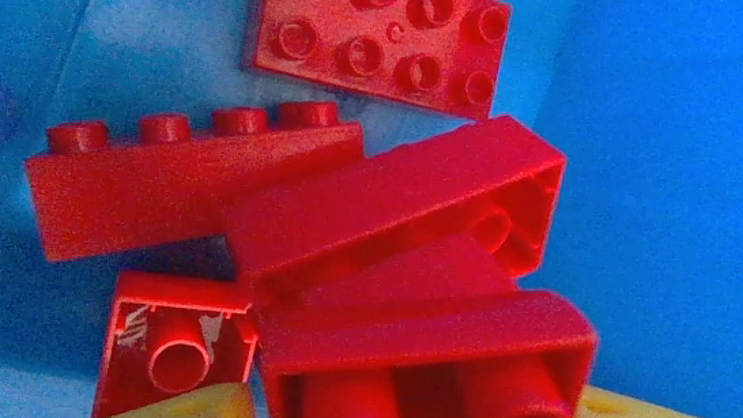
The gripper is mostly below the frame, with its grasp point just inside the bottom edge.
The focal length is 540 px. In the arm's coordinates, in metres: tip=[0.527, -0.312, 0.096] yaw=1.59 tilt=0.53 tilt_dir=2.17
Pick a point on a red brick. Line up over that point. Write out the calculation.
Red brick: at (418, 360)
Spot straight below the gripper: (391, 411)
Gap right in the picture ~ -0.011 m (measured parallel to the ground, though from here the point appears right of the landing spot)
Gap up in the picture ~ 0.023 m
Picture right, in the arm's axes = (cos(yaw), sin(yaw)) = (cos(1.59), sin(1.59)) = (-0.019, 1.000)
Picture up, in the arm's axes = (-sin(yaw), cos(yaw)) = (-1.000, -0.019)
Move = gap right * picture right + gap up * picture up = -0.011 * (-0.019, 1.000) + 0.023 * (-1.000, -0.019) = (-0.023, -0.011) m
New position = tip + move = (0.527, -0.312) + (-0.023, -0.011) = (0.504, -0.323) m
Length of the move = sqrt((-0.023)**2 + (-0.011)**2) = 0.025 m
Lined up before moving (within 0.02 m)? 0.025 >= 0.02, so no
